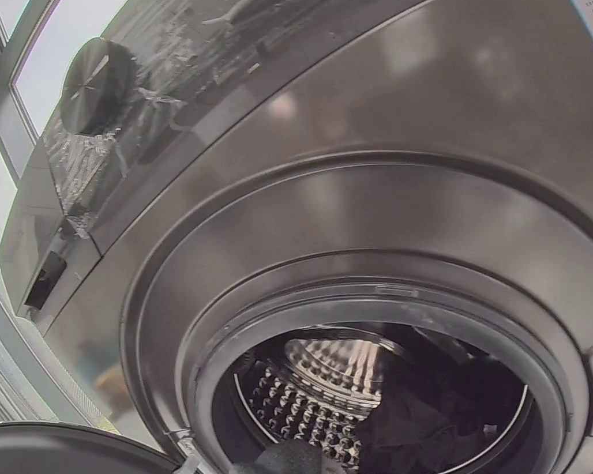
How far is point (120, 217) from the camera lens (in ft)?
0.600

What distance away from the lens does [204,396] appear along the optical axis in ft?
0.721

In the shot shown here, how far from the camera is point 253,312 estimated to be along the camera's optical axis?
0.598 feet

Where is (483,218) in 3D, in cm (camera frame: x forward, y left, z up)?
(13.1, -8.9, 1.2)

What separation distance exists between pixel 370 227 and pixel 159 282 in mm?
145

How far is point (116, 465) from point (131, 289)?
0.184 meters

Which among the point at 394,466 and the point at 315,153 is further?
the point at 394,466

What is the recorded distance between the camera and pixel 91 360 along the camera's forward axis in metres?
0.254

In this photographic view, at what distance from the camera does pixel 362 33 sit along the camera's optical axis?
120mm

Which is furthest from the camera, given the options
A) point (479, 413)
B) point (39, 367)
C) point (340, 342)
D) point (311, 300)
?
point (39, 367)

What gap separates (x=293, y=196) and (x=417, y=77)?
3.15 inches

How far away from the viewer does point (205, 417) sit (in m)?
0.228

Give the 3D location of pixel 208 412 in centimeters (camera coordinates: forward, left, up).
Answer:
(22.5, 7.8, -14.9)

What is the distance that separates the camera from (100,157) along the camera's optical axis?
169 mm

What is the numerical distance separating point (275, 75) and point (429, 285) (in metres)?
0.129

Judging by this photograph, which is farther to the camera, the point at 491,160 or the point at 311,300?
the point at 311,300

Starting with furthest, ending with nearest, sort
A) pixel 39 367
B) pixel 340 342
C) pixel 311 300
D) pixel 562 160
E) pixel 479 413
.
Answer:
pixel 39 367 → pixel 340 342 → pixel 479 413 → pixel 311 300 → pixel 562 160

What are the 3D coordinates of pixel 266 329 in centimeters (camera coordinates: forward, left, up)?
(18.2, 1.9, -5.8)

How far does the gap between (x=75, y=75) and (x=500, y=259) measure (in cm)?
27.0

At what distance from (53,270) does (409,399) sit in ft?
1.397

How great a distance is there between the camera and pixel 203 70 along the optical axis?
139mm

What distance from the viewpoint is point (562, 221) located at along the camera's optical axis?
117 millimetres

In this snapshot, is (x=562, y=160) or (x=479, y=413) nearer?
(x=562, y=160)
